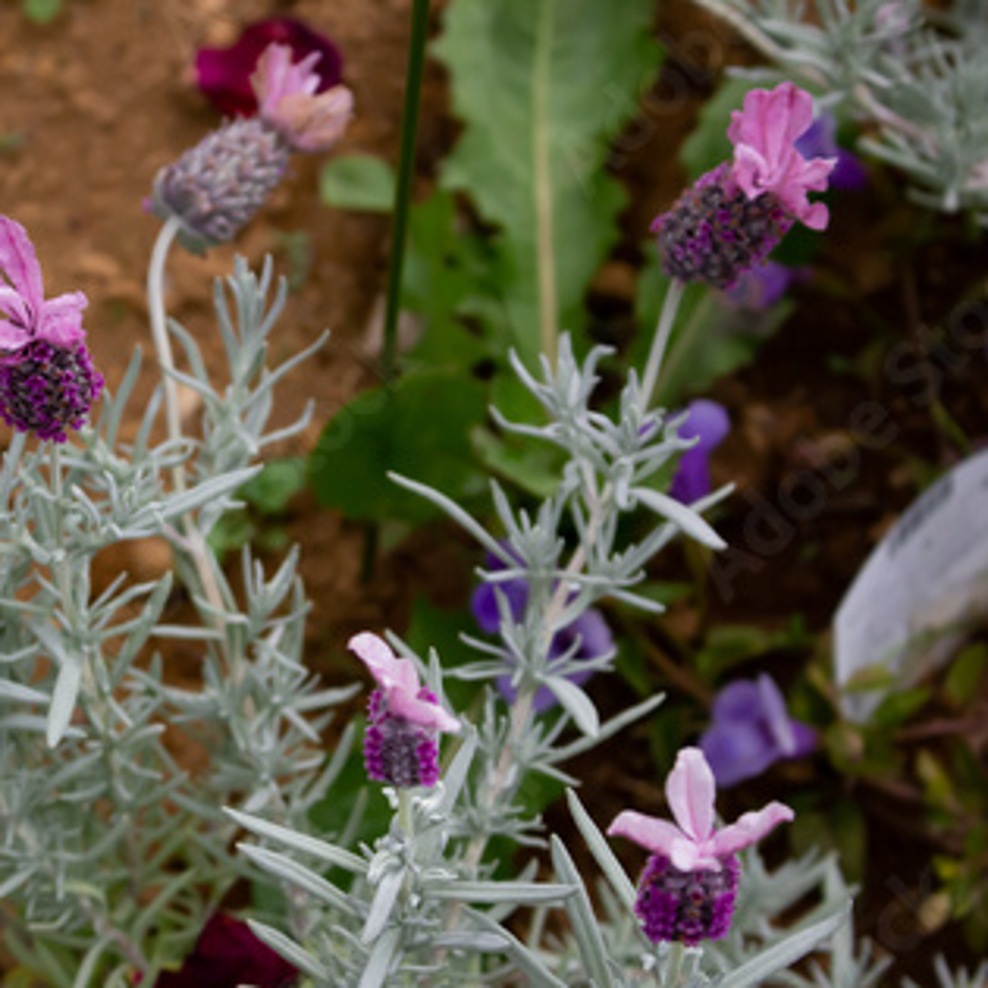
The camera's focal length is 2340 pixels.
- How long is the pink petal bract seen at [779, 152] please? Tell me briefly.
- 2.6 centimeters.
- Need the farther of the dark purple flower bud seen at [221, 977] and the lavender flower head seen at [32, 337] from the camera. Tell me briefly.
- The dark purple flower bud lies farther out.
- what depth is the green leaf seen at [399, 446] at
Tell me briefly.
- Approximately 60.8 centimeters.
